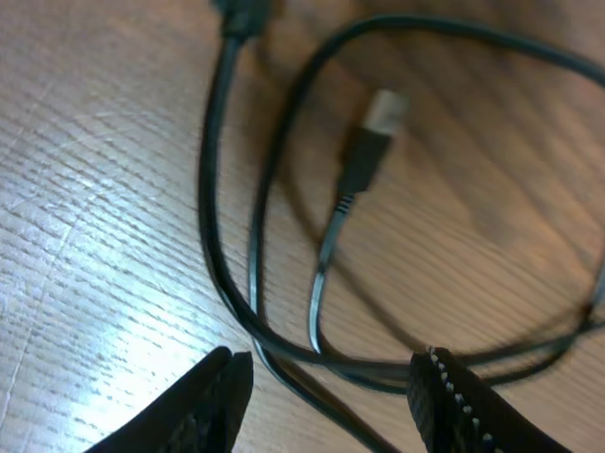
Which one is farther, camera-wise: the spot at pixel [353, 386] or the spot at pixel [267, 40]? -> The spot at pixel [353, 386].
Give me the range from the camera to the spot at pixel [280, 30]. -> 12.5 cm.
How far from the spot at pixel [353, 386] is the spot at pixel [73, 337]? -> 10.6 cm.
Tell me the distance between the camera and the spot at pixel [183, 105]. -> 12.7 cm.
How far is the spot at pixel [197, 115] from where the picture was taken? -> 12.9 cm.
